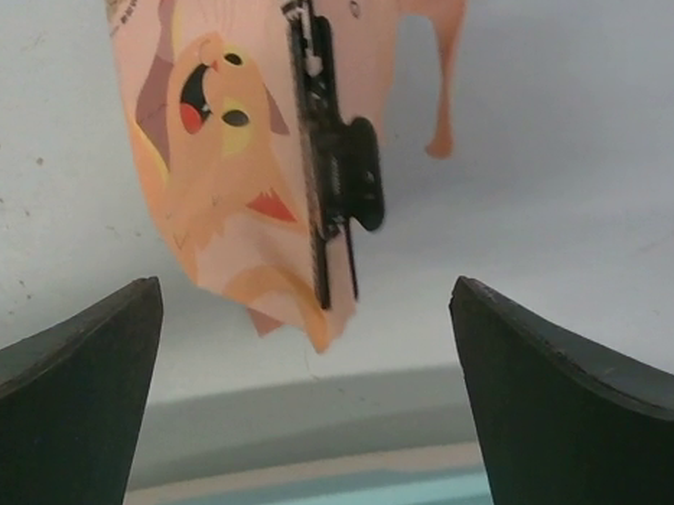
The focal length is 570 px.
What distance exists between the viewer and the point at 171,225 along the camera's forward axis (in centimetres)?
26.2

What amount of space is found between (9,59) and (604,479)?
36.1 cm

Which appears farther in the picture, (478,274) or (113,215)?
(478,274)

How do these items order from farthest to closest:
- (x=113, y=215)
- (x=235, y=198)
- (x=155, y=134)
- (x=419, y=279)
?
(x=419, y=279), (x=113, y=215), (x=155, y=134), (x=235, y=198)

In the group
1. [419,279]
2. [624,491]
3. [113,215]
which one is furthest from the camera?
[419,279]

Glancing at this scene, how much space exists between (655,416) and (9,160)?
353mm

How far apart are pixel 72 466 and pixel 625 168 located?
40.4cm

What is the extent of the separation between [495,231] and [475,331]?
0.27 metres

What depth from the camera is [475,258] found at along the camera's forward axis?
1.270 feet

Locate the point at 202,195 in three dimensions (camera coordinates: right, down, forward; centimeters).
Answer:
(-6.1, -2.6, 25.3)

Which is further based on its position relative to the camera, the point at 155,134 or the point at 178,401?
the point at 178,401

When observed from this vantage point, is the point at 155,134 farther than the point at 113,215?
No

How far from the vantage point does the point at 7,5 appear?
1.032 ft

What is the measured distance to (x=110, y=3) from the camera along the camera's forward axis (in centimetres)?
26.6

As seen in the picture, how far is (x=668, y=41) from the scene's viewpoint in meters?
0.40

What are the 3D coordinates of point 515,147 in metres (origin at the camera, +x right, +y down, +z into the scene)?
(0.119, -0.071, 0.385)

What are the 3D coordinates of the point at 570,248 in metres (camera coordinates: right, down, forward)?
(0.161, -0.003, 0.400)

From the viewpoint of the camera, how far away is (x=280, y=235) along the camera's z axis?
0.23 metres

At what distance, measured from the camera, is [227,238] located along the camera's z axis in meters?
0.24

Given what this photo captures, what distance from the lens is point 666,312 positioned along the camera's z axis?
1.378 ft

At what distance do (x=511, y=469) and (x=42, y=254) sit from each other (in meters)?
0.31

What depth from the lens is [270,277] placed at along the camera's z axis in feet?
0.77

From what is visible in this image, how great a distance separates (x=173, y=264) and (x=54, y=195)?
0.08 metres
